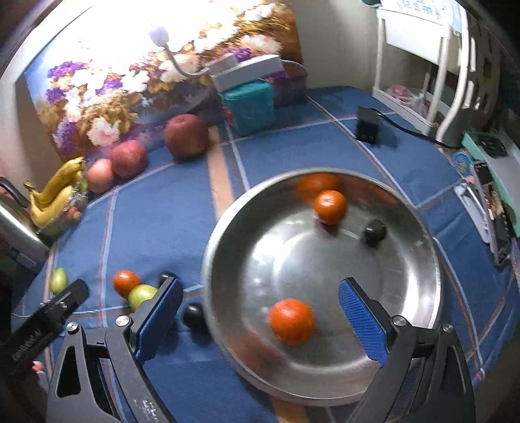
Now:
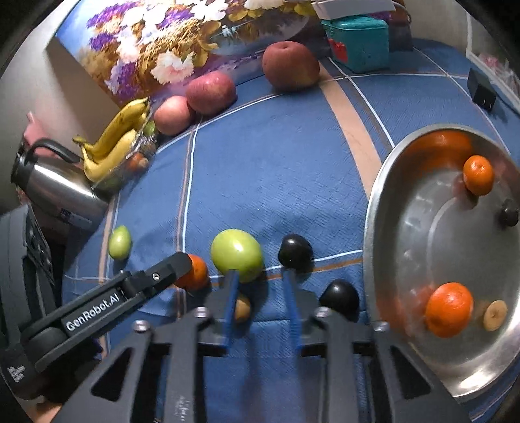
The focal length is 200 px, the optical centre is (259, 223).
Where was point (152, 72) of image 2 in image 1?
[88, 134]
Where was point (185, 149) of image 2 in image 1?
[106, 207]
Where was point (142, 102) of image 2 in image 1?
[78, 162]
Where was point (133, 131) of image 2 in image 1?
[70, 187]
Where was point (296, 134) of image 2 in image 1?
[180, 197]
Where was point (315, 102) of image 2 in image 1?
[199, 168]
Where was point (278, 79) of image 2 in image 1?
[174, 150]
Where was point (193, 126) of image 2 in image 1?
[114, 186]
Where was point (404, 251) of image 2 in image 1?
[253, 279]
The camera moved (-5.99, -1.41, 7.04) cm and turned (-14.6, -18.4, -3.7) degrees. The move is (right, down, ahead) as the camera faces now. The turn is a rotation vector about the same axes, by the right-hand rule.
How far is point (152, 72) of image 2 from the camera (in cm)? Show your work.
Match in image 1: (88, 134)
Lens distortion: too large to triangulate
Estimated depth ≈ 24.5 cm
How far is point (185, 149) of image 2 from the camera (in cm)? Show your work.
Match in image 1: (106, 207)
Lens distortion: too large to triangulate
Estimated depth ≈ 27.5 cm
